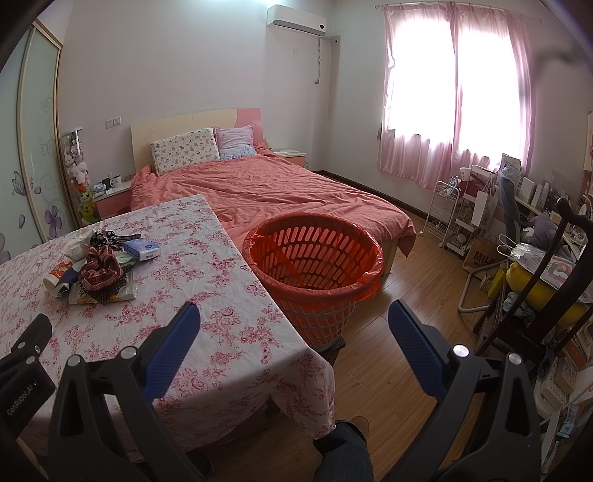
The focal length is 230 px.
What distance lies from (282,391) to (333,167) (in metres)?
3.25

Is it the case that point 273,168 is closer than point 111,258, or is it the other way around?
point 111,258

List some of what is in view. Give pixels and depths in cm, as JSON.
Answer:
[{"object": "bed", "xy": [267, 193], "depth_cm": 140.6}, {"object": "orange bin", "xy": [315, 274], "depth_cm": 63.3}]

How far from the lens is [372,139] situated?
8.404 feet

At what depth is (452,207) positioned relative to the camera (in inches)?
74.70

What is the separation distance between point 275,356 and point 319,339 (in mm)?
257

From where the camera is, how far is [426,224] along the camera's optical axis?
6.830 feet

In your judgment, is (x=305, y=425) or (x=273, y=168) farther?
(x=273, y=168)

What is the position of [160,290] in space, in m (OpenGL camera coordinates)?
(-0.211, -0.076, -0.308)

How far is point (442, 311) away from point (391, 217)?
710mm

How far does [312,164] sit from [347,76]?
145.8cm

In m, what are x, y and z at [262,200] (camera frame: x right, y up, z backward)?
(-0.187, 0.247, -1.306)

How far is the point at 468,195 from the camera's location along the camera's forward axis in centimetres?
146.8

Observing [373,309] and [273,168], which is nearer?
[373,309]

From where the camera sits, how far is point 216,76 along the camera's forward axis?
1912mm

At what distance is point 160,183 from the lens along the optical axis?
158.3 centimetres

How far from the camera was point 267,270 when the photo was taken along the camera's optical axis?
0.54 metres

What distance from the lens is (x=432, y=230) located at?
2015 millimetres
